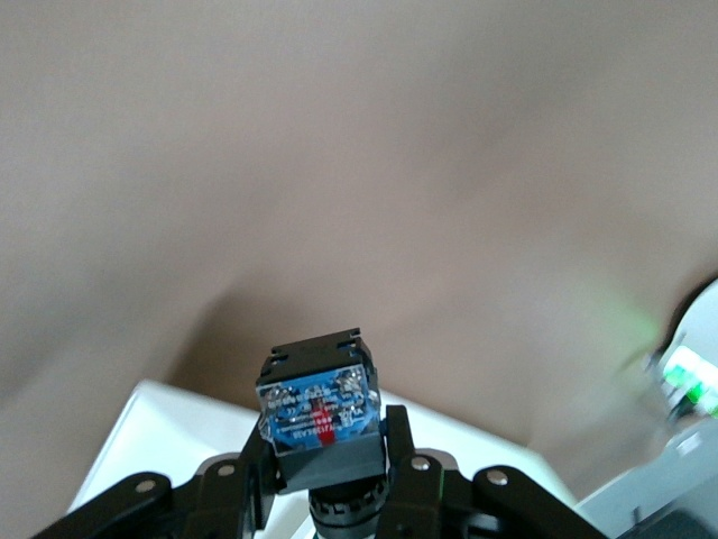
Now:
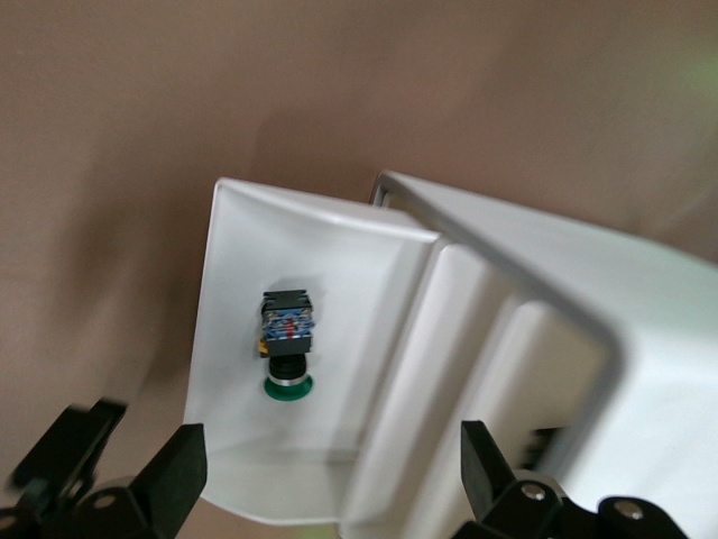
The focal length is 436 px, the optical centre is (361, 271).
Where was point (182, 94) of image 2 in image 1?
[137, 264]
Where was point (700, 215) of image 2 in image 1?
[584, 437]
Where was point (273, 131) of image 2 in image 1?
[215, 310]
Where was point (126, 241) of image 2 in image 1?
[36, 372]
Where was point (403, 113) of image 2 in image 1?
[342, 318]
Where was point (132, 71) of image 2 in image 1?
[94, 236]
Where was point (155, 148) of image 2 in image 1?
[95, 301]
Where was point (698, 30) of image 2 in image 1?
[608, 305]
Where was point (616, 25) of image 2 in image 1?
[545, 288]
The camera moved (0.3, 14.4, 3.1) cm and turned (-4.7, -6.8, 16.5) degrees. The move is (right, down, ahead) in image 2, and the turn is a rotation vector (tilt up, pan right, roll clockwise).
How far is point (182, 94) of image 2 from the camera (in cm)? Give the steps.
Match in image 1: (137, 264)
Lens distortion: small
With the camera's turn undone = (137, 264) rotated by (4.7, 6.8, -16.5) degrees = (200, 283)
Shift in y = 283 − 94 = 189 px
Pixels from centre = 283 − 271 = 12 px
Depth = (focal length × move down − pixels from centre × move ahead) ÷ shift = (436 × 14.4 − 12 × 3.1) ÷ 189 = (6278.4 − 37.2) ÷ 189 = 6241.2 ÷ 189 = 33.0 cm
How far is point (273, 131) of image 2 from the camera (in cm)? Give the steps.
Match in image 1: (215, 310)
Lens distortion: small
With the camera's turn undone = (215, 310) rotated by (4.7, 6.8, -16.5) degrees = (282, 305)
Shift in y = 305 − 131 = 174 px
Pixels from centre = 305 − 271 = 34 px
Depth = (focal length × move down − pixels from centre × move ahead) ÷ shift = (436 × 14.4 − 34 × 3.1) ÷ 174 = (6278.4 − 105.4) ÷ 174 = 6173 ÷ 174 = 35.5 cm
